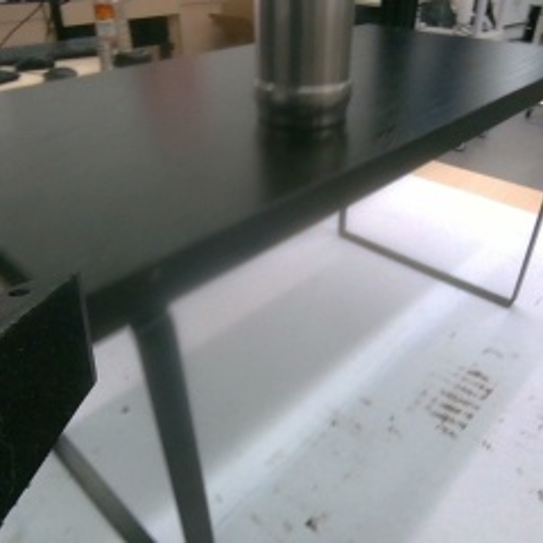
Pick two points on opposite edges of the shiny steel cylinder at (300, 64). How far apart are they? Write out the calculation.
Actual size ≈ 3.6 cm
Endpoints: (259, 64), (349, 64)
Size in the image = 349 − 259 = 90 px
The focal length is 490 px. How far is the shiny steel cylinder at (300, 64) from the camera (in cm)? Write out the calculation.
Depth = focal length × actual size / size in the image = 490 × 3.6 / 90 = 19.6 cm
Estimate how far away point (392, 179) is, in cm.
19.2
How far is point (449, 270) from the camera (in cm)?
50.4
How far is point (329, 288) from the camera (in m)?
0.477
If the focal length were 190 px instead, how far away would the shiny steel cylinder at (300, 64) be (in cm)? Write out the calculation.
Depth = focal length × actual size / size in the image = 190 × 3.6 / 90 = 7.6 cm
